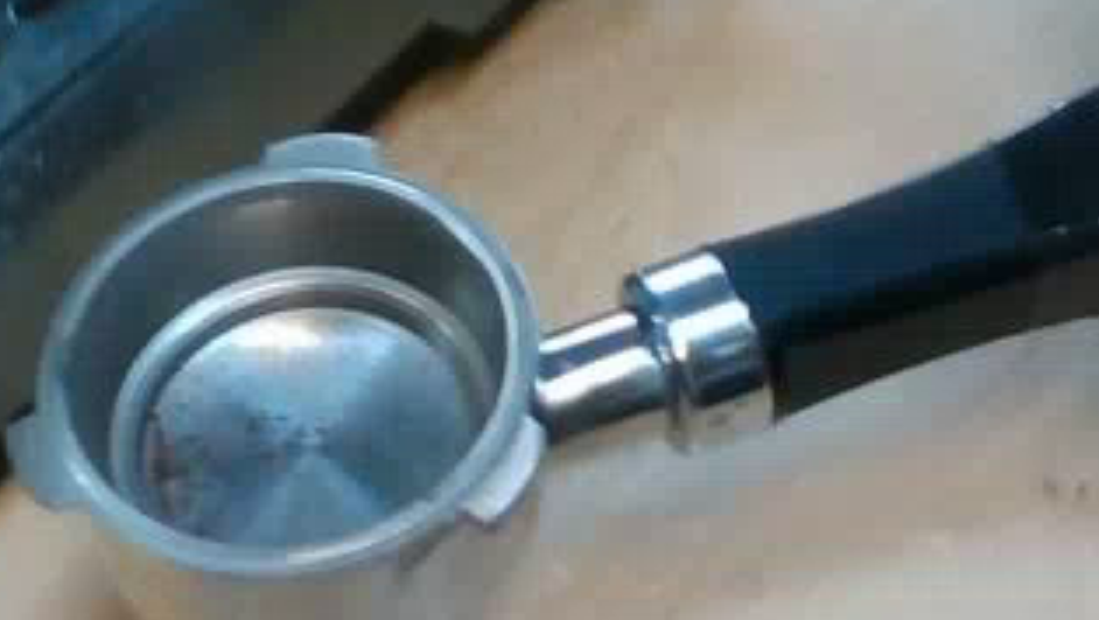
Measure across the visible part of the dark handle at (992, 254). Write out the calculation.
Real span ≈ 2.5 cm
Opposite edges: (956, 162), (1023, 332)
Span in pixels = √((1023 - 956)² + (332 - 162)²) = 183 px
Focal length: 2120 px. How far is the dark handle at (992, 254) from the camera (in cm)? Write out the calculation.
Depth = focal length × real span / span in pixels = 2120 × 2.5 / 183 = 29.0 cm
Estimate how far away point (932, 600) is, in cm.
33.9
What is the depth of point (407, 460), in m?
0.283
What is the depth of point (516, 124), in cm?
40.1
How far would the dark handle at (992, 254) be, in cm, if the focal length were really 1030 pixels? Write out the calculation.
Depth = focal length × real span / span in pixels = 1030 × 2.5 / 183 = 14.1 cm
